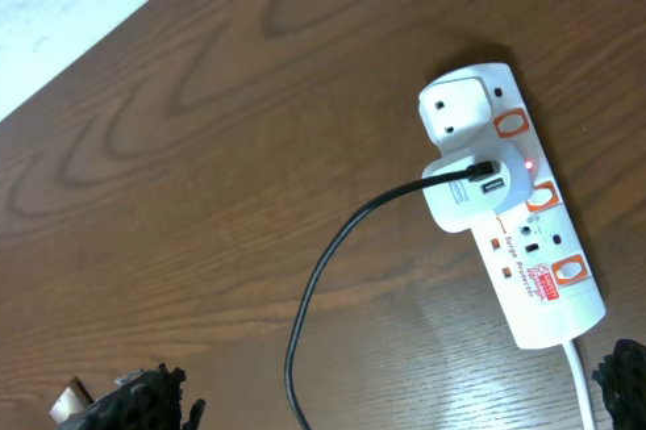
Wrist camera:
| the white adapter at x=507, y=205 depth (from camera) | 273 mm |
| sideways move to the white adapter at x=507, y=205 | 82 mm to the right |
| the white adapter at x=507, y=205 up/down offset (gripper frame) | 25 mm down |
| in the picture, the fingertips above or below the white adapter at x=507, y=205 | below |
